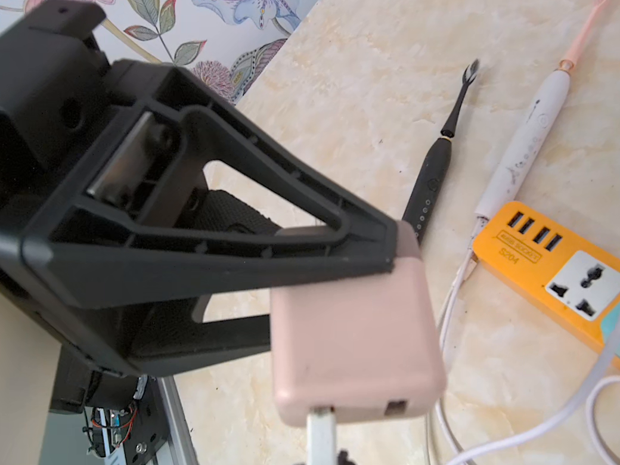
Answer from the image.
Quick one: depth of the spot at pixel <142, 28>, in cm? 63.1
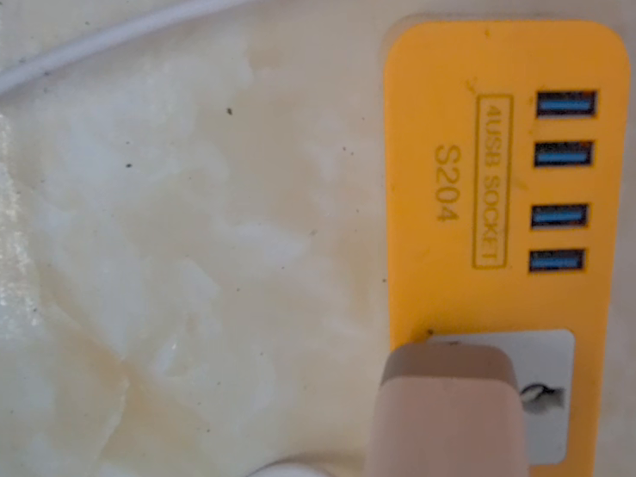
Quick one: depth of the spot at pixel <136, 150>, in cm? 14.5
